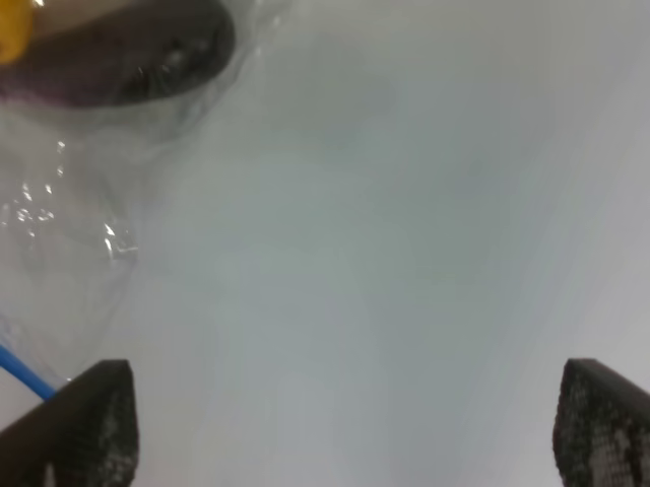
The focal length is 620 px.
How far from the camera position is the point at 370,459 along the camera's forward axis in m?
0.353

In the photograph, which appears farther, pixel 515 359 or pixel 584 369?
pixel 515 359

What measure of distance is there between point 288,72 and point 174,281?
0.137 metres

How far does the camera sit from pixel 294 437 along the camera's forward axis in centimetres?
36.1

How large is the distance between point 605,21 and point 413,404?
21.9cm

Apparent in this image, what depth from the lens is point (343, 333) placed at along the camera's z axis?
13.64 inches

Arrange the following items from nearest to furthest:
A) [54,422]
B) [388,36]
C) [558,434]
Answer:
[54,422], [558,434], [388,36]

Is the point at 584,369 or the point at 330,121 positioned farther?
the point at 330,121

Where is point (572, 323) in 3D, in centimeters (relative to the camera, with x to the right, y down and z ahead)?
(12.7, 4.1, 32.4)

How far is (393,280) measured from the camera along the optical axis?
33.8cm

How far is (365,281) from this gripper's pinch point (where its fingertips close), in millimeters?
221

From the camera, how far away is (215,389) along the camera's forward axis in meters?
0.368

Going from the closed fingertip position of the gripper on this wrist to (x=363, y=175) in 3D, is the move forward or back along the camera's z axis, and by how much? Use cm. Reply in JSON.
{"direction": "forward", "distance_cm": 21.2}

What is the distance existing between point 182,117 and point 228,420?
0.179 meters

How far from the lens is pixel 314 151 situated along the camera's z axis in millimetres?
335

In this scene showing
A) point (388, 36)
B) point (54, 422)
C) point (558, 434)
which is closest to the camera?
point (54, 422)

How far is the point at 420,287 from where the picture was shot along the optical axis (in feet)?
1.100

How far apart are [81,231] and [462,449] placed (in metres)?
0.252

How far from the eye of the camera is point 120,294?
36.9 cm

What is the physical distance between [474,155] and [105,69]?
0.197 meters

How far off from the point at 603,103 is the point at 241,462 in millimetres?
280

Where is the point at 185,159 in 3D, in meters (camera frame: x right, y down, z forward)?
(-0.080, -0.048, 0.349)

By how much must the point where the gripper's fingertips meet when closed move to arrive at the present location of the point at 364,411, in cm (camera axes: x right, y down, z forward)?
(1.8, 6.5, 23.0)

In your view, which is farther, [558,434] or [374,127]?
[374,127]

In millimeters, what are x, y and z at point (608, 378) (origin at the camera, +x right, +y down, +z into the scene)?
(49, 24, 109)

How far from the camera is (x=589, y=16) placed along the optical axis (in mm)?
302

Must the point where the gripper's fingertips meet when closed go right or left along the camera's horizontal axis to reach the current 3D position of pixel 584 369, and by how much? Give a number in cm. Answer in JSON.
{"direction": "right", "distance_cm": 4.4}
